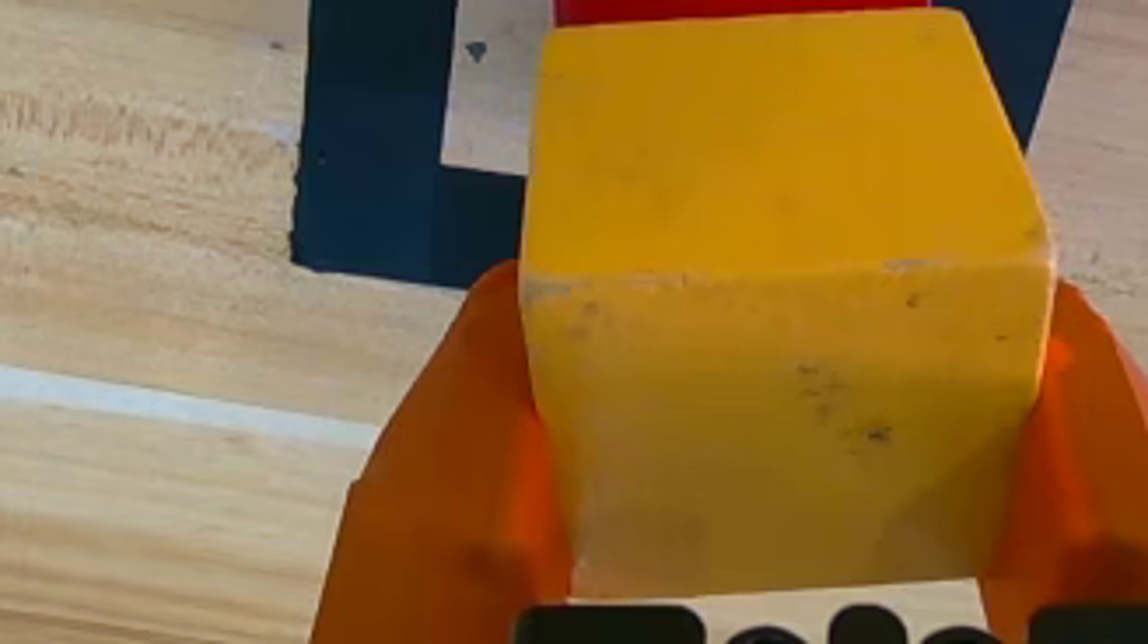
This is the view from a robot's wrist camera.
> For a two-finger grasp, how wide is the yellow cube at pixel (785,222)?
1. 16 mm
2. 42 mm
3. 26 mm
2. 42 mm
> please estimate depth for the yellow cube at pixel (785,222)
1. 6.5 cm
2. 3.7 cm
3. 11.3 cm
3. 11.3 cm
